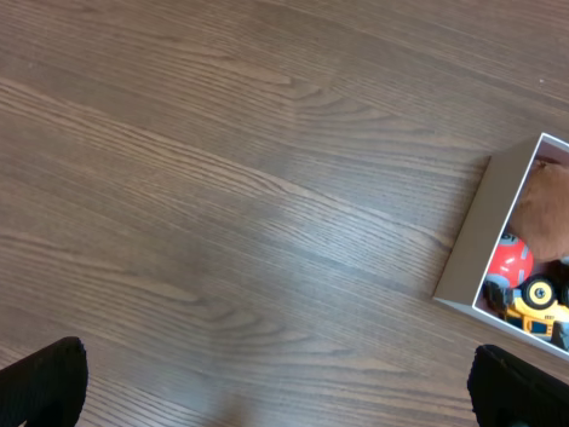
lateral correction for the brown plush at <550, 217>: right
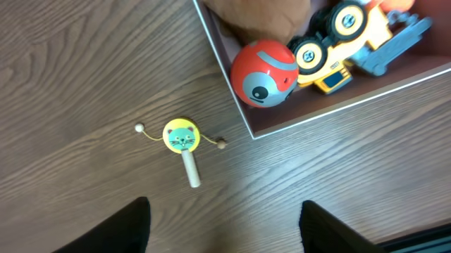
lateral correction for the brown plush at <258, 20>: right
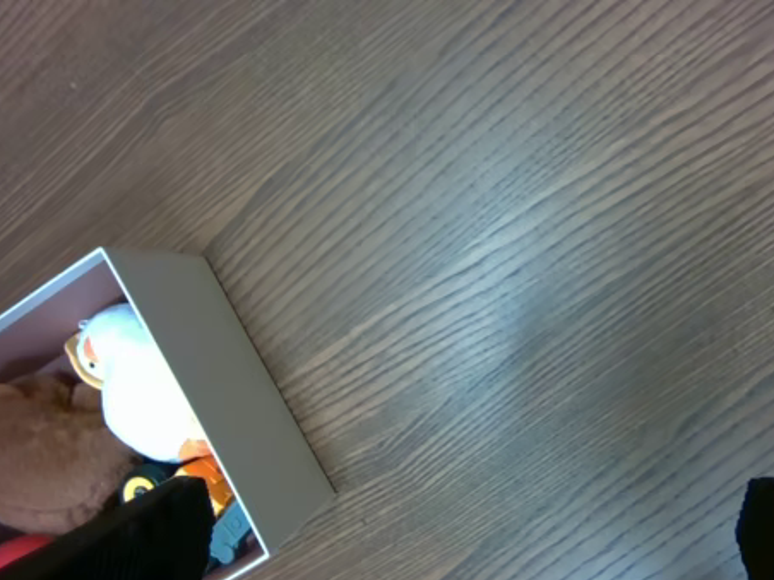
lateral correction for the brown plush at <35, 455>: left
